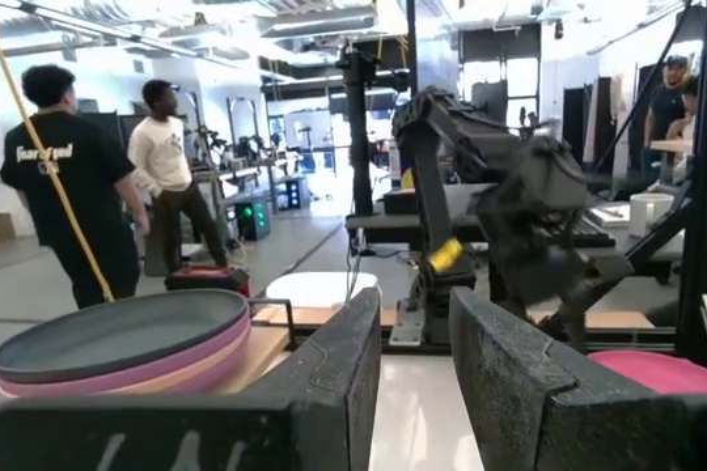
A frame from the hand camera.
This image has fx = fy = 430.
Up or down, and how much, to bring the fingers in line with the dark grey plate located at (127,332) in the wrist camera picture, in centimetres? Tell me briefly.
A correction of 16 cm down.

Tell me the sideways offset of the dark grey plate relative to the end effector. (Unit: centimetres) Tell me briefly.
24 cm left.

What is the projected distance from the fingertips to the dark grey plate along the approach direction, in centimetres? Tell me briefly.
24 cm from the fingertips.

